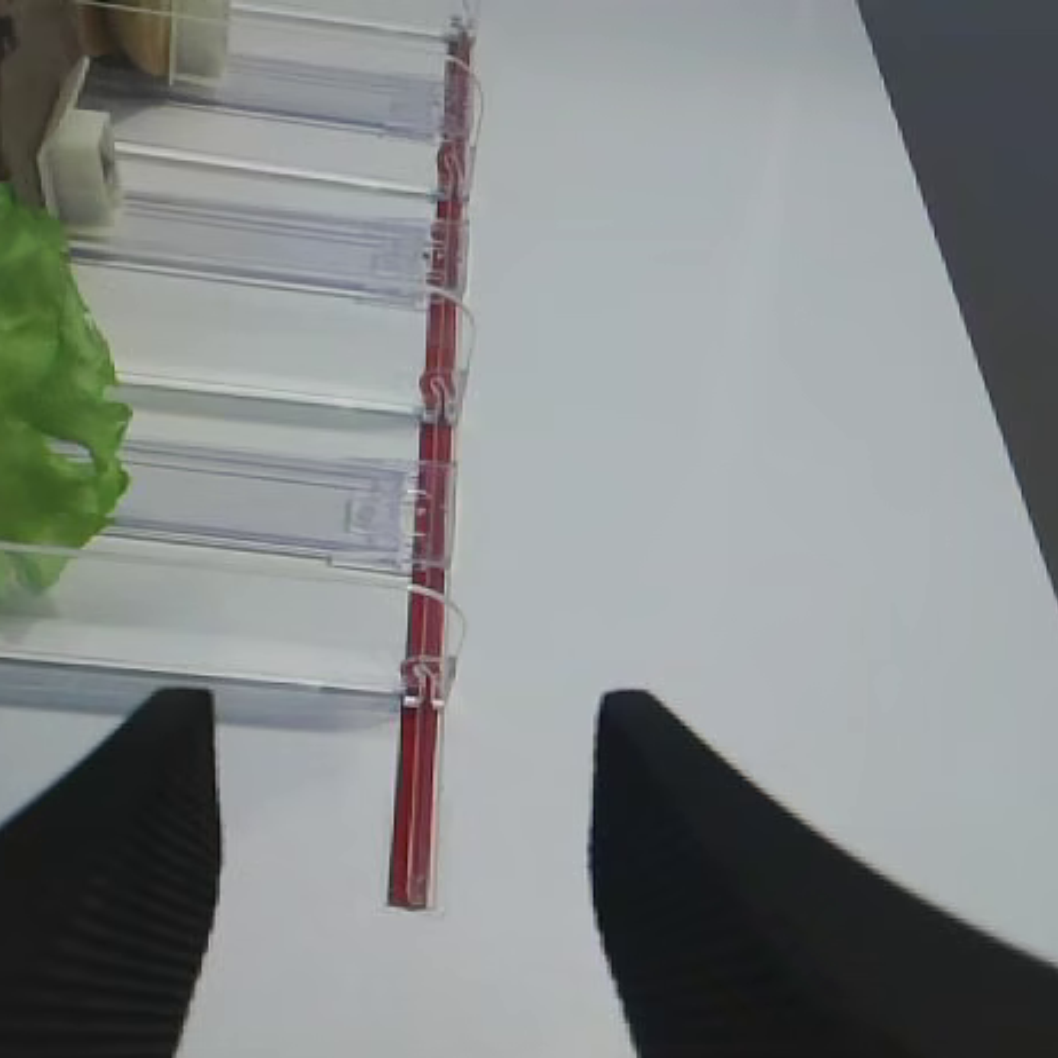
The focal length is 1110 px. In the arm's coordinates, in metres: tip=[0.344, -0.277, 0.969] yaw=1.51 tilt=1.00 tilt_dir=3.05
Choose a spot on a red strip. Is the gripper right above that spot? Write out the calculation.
Red strip: pixel (415, 814)
Going straight down, the gripper lands at: (373, 1052)
Error right in the image ≈ 0.010 m
Error up in the image ≈ 0.057 m
Image right, in the arm's axes = (cos(yaw), sin(yaw)) = (cos(1.51), sin(1.51)) = (0.061, 0.998)
Image up, in the arm's axes = (-sin(yaw), cos(yaw)) = (-0.998, 0.061)
Move = error right × image right + error up × image up = 0.010 × (0.061, 0.998) + 0.057 × (-0.998, 0.061) = (-0.056, 0.013) m
Goal = tip + move = (0.344, -0.277) + (-0.056, 0.013) = (0.288, -0.264) m
Distance to move = √((-0.056)² + 0.013²) = 0.057 m
Lined up (within 0.02 m)? 0.057 ≥ 0.02, so no
